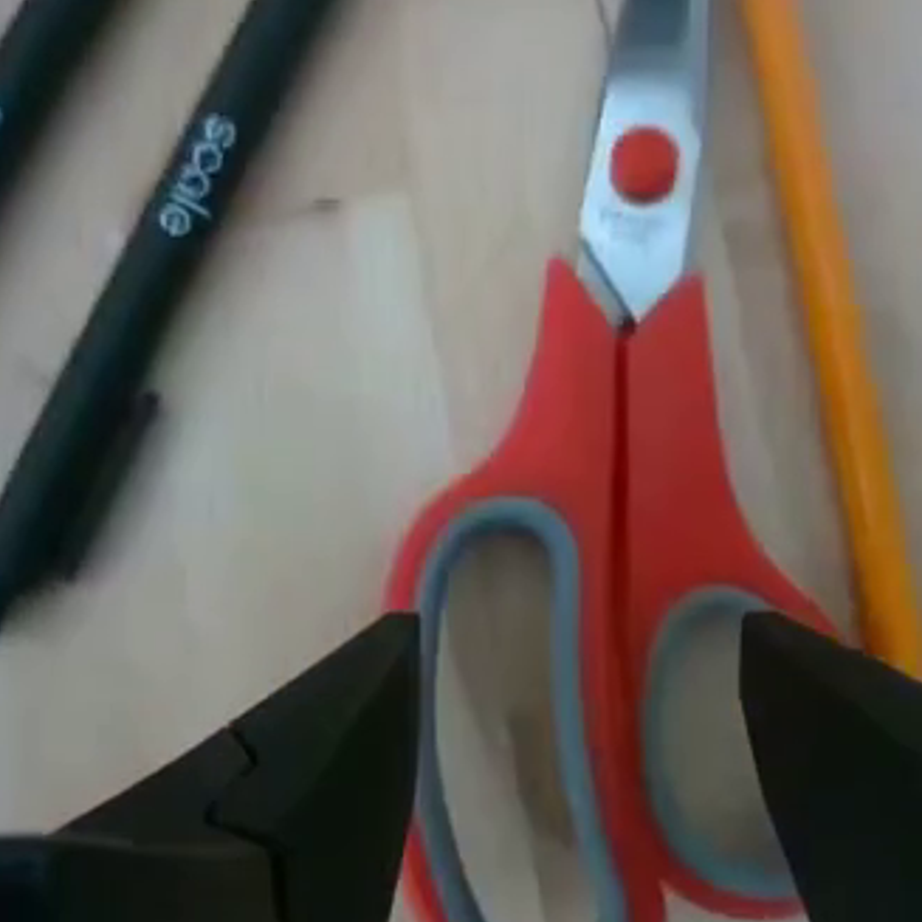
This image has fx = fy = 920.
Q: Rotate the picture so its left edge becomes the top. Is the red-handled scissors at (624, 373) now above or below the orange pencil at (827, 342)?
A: above
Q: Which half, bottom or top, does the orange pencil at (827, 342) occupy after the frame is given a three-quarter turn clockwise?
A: top
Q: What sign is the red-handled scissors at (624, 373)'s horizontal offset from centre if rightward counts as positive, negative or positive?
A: positive
